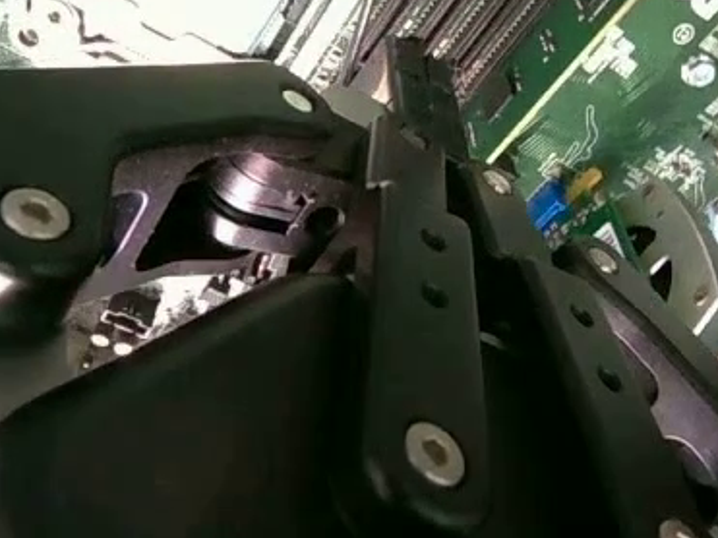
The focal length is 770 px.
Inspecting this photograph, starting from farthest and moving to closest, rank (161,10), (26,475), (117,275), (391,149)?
(161,10)
(391,149)
(117,275)
(26,475)

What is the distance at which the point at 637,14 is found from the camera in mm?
182

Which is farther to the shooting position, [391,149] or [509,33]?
[509,33]

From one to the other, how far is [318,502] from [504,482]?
2.3 centimetres

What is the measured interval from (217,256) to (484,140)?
3.40 inches

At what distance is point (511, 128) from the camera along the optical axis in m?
0.169

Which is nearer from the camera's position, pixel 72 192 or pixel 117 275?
pixel 72 192

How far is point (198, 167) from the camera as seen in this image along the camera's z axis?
0.112 meters

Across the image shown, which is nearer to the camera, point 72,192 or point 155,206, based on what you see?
point 72,192

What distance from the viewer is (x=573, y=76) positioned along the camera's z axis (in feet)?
0.636

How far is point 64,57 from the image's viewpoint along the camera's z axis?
0.192m

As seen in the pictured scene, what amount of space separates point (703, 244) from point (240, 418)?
127mm

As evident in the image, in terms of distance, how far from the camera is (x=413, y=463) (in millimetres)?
69

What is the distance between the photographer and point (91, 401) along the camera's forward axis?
0.215ft

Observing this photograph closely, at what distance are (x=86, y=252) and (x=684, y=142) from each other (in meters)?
0.177

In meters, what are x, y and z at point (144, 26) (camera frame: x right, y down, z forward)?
(-0.052, -0.059, 0.180)

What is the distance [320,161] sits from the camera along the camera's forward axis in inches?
4.74

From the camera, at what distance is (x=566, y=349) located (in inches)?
3.69

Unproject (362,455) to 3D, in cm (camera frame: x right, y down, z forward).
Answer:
(0.0, 1.6, 6.7)

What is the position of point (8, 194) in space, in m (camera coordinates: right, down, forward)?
(-0.034, -0.007, 0.073)

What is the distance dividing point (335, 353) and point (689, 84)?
150mm

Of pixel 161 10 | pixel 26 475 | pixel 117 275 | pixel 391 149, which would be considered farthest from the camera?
pixel 161 10

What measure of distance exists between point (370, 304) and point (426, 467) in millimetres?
21
